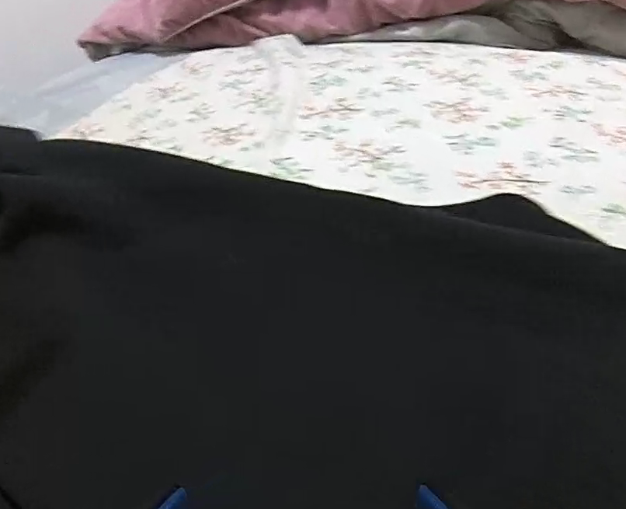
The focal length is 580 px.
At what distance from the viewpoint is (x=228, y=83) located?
66.6cm

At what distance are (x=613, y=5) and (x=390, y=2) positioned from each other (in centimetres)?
29.2

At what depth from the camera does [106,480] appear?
0.532 ft

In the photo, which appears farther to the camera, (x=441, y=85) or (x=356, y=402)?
(x=441, y=85)

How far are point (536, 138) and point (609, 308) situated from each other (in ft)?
0.790

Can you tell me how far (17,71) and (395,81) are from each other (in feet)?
3.608

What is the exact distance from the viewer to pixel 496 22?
68.1 centimetres

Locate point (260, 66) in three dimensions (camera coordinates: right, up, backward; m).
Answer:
(-0.063, 0.235, -0.694)

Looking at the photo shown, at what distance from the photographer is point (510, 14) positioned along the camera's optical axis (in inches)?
26.54

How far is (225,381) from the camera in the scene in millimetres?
210

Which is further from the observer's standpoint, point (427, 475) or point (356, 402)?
point (356, 402)

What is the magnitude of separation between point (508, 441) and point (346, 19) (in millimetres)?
721

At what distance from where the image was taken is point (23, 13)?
4.111 ft

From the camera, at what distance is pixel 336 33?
791 millimetres

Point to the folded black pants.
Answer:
(304,322)

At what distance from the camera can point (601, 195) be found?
338 millimetres

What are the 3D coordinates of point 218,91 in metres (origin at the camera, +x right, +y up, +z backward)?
(-0.106, 0.190, -0.646)

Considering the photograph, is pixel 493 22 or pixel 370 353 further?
pixel 493 22
